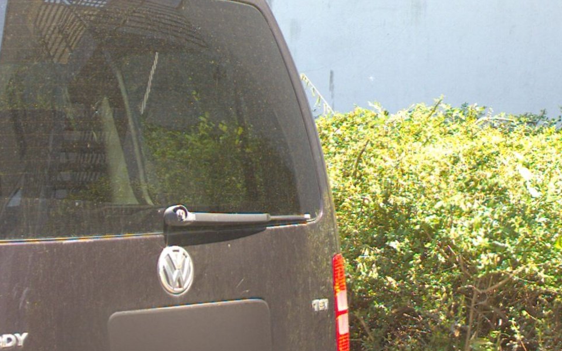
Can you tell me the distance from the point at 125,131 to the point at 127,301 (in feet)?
3.10

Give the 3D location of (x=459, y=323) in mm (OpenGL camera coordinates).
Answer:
(518, -428, -5890)

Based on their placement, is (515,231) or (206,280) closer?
(206,280)

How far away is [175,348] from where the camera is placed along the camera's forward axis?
15.2 feet

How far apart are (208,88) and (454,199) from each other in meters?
1.43

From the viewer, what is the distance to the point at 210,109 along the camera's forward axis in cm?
475

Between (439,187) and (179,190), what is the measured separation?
1631 mm

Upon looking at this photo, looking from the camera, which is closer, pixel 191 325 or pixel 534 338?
pixel 191 325

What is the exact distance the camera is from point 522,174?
6.19 meters

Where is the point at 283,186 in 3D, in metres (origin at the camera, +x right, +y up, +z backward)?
(0.00, -0.03, -5.03)

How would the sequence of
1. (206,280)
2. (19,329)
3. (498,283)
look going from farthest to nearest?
(498,283) > (206,280) > (19,329)

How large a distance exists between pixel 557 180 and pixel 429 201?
0.40 meters

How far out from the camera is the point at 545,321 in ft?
19.1

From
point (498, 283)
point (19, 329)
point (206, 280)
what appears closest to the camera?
point (19, 329)

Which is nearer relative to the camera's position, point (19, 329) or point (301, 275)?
point (19, 329)

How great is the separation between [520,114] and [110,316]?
182 inches

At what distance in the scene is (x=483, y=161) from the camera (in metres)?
6.72

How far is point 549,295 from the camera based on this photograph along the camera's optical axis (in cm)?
581

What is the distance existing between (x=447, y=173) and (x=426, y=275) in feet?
1.13

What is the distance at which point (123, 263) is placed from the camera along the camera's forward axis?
4575 millimetres

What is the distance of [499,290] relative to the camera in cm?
583

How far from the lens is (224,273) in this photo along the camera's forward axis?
4772 mm

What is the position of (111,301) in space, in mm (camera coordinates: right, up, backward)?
(-390, -287, -4610)
